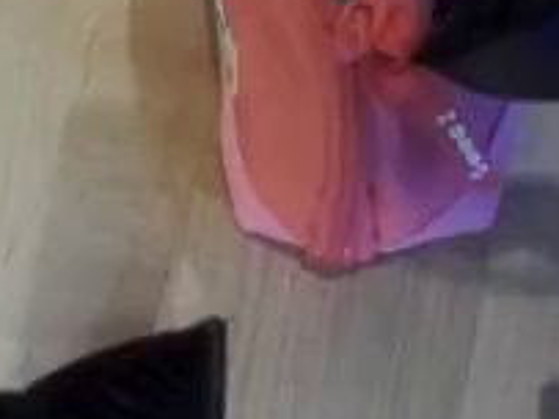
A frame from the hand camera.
<question>Distance of the point at (x=367, y=130) from the lens? Roughly is fine. Say it as you would aloud.</question>
<answer>Two hundred forty-two millimetres.</answer>
<question>Report the depth value at the point at (x=326, y=202). Roughly is fine. Say it as you would aloud.</question>
<answer>Two hundred sixty millimetres.</answer>
<question>Camera-to-point at (x=497, y=122) range? Roughly is fine. Say it as you would aloud.</question>
<answer>Two hundred seventy-three millimetres.</answer>
